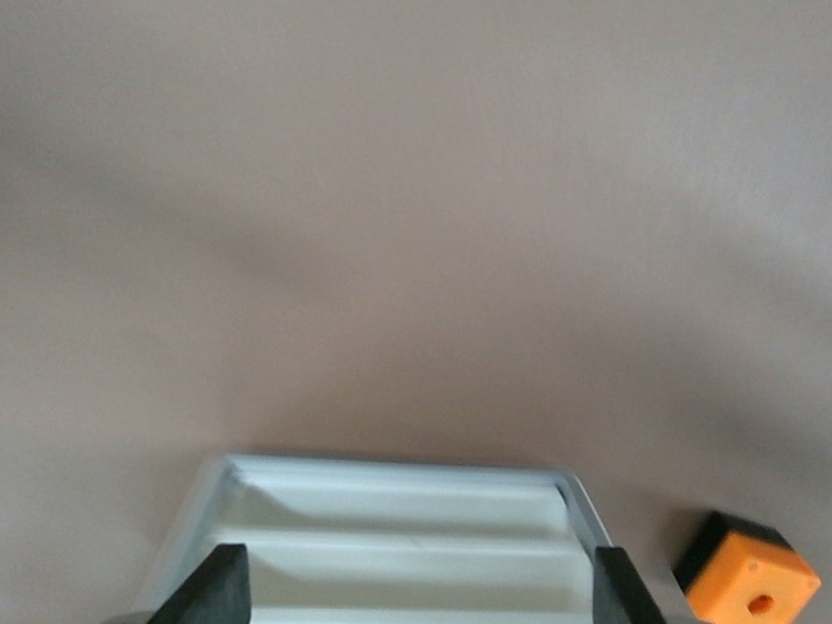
Query: How far forward until the jaws are level with the stacked drawer fronts at 408,557 (centimeters)? Just the number.
Result: 22.9
Query: Gripper needs to go left or right to reach the stacked drawer fronts at 408,557?
Result: left
